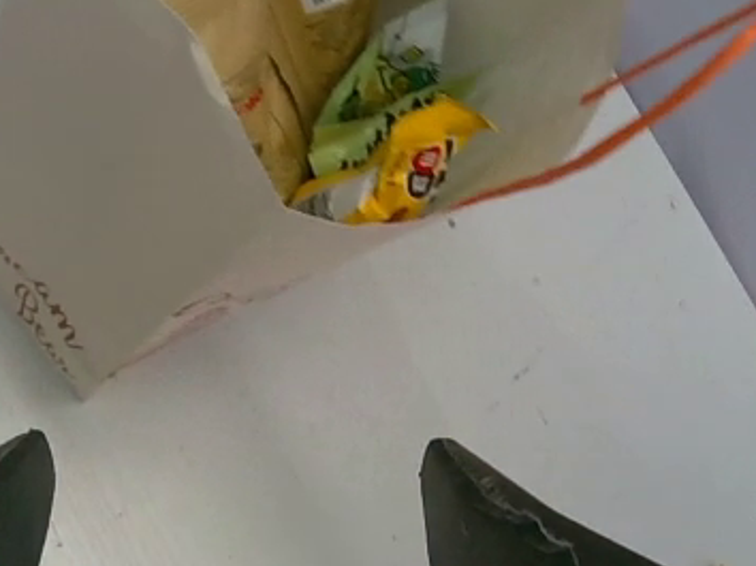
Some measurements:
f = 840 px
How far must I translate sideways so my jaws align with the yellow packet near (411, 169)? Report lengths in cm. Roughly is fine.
right: 6 cm
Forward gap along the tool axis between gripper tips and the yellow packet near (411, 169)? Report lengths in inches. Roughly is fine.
7 in
